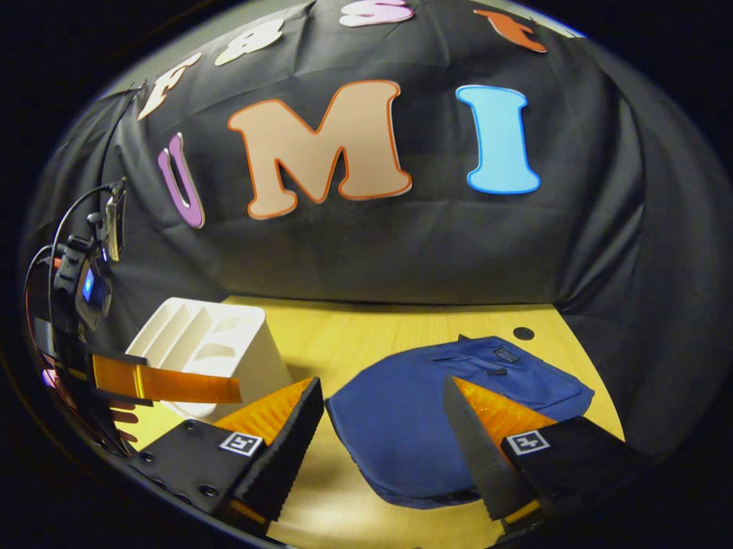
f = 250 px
Taking depth into account, what's the distance between pixel (x=256, y=259) and pixel (x=505, y=320) in cm? Tell me briefly. Answer: About 68.4 centimeters apart.
Taking depth into account, what's the distance between pixel (x=294, y=150) and pixel (x=417, y=418) in cm? Tell me briefly. Answer: About 60.1 centimeters apart.
Taking depth into account, what's the distance between pixel (x=324, y=204) and pixel (x=349, y=366) in cm? Tell me briefly. Answer: About 39.6 centimeters apart.
How far away from the viewer does pixel (x=256, y=259) sit in cm? Tell me briefly. Answer: About 61.7 centimeters from the camera.
Estimate how far from the lens pixel (x=417, y=418) is. [cm] Answer in a sentence. Answer: I'd estimate 28.7 centimeters.
